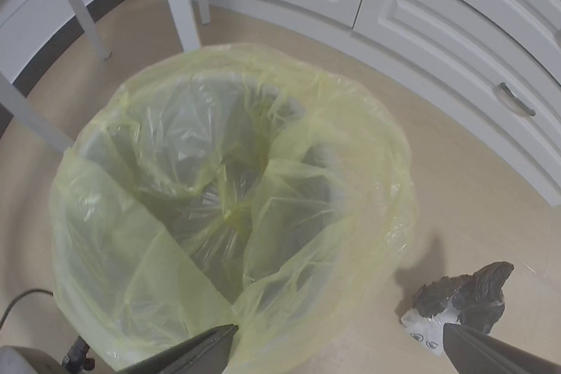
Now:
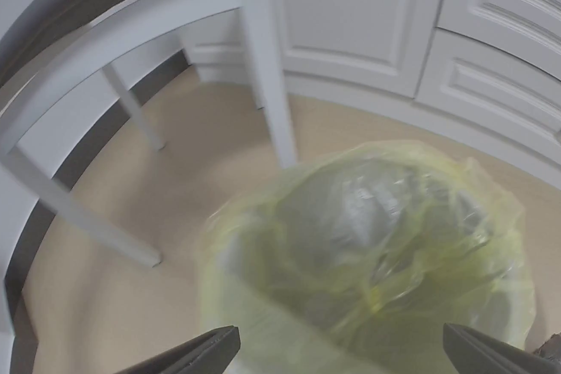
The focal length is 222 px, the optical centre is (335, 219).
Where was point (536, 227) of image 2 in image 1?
[455, 176]
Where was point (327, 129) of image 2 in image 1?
[262, 48]
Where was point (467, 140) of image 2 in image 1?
[403, 79]
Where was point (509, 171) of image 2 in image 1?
[441, 118]
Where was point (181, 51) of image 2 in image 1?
out of view
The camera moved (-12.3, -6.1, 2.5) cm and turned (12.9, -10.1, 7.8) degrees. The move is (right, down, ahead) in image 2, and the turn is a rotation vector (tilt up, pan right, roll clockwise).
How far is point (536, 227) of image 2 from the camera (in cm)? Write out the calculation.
Same point in image 1: (455, 176)
Lens distortion: too large to triangulate
Depth by eye ≈ 41.5 cm
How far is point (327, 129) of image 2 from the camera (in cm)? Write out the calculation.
Same point in image 1: (262, 48)
Lens distortion: too large to triangulate
Depth by eye ≈ 54.6 cm
